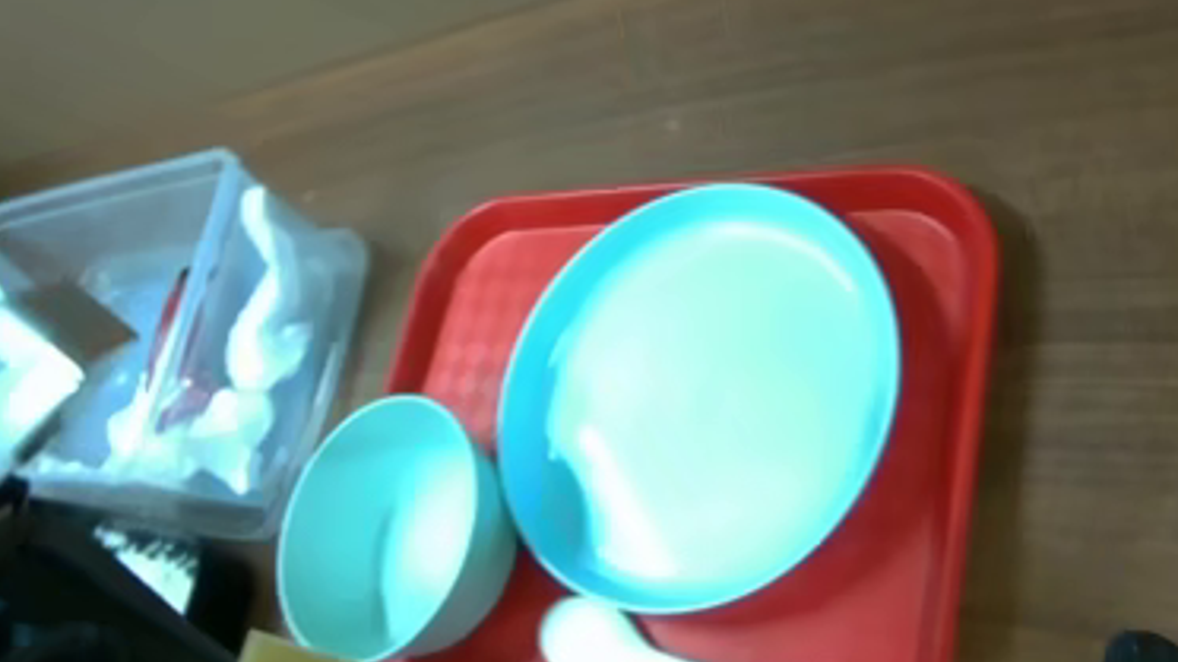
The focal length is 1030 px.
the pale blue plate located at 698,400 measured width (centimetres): 18.4
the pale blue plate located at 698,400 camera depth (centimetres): 43.7
